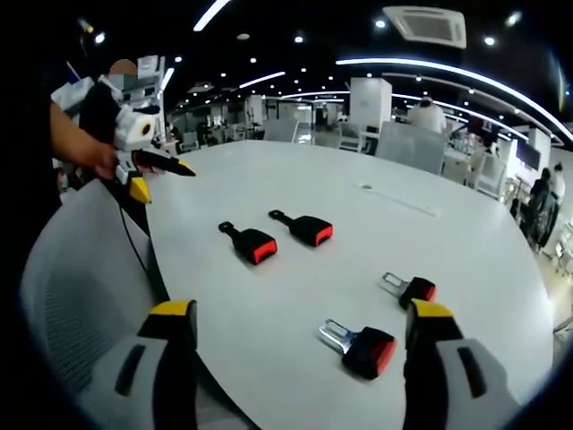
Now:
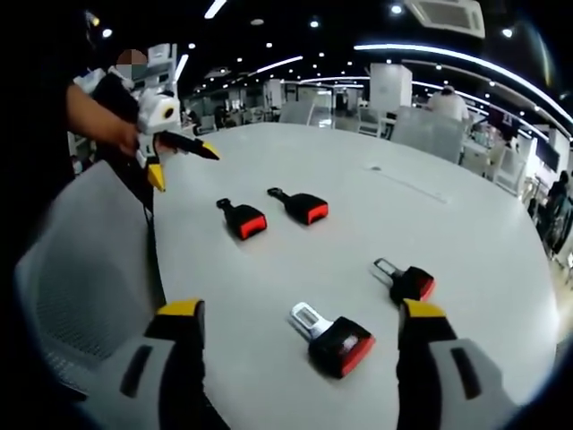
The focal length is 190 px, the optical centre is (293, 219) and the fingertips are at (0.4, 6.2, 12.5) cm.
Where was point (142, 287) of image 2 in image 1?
[147, 307]
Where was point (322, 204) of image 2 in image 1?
[328, 226]
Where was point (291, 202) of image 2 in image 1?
[296, 225]
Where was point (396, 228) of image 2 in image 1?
[394, 244]
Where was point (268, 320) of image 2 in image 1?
[294, 337]
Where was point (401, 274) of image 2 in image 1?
[407, 285]
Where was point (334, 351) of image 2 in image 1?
[368, 356]
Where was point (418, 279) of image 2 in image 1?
[423, 288]
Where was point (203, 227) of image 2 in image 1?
[210, 251]
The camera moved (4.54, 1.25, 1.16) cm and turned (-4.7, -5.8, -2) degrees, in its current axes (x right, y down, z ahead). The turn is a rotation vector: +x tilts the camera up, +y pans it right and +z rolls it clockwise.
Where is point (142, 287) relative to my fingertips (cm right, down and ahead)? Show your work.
Same point in image 1: (147, 307)
Lens distortion: too large to triangulate
Depth ~ 19.4 cm
Right of the camera ~ -21.4 cm
Down from the camera ~ 9.6 cm
From the fingertips = (right, down, depth) - fingertips = (-21.4, 9.6, 19.4) - (0.4, 6.2, 12.5) = (-21.8, 3.4, 6.9) cm
Is that point where the fingertips would close? no
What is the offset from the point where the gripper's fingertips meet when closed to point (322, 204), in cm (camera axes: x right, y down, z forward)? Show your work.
Same point in image 1: (328, 226)
Lens distortion: small
With the camera's turn undone = (328, 226) rotated by (4.7, 5.8, 2) degrees = (348, 212)
Parallax in x = 348 - 322 = 26 px
Pixels from centre = 348 - 293 = 55 px
Depth = (focal length * move right - pixels from centre * move ahead) / parallax = (190 * 4.54 - 55 * 1.16) / 26 = (862.6 - 63.8) / 26 = 798.8 / 26 = 30.7 cm
Right of the camera = (x - centre x) * depth / focal length = (322 - 293) * 30.7 / 190 = 4.7 cm
Down from the camera = (y - centre y) * depth / focal length = (204 - 219) * 30.7 / 190 = -2.4 cm
From the fingertips = (right, down, depth) - fingertips = (4.7, -2.4, 30.7) - (0.4, 6.2, 12.5) = (4.3, -8.6, 18.2) cm
Is that point where the fingertips would close? no
